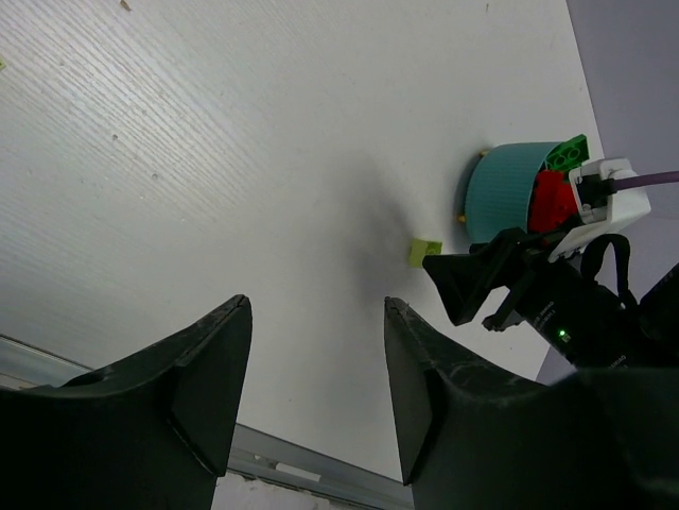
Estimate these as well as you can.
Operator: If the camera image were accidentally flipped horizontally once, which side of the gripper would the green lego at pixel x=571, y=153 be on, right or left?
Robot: left
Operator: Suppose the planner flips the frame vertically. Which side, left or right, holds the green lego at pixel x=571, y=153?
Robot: right
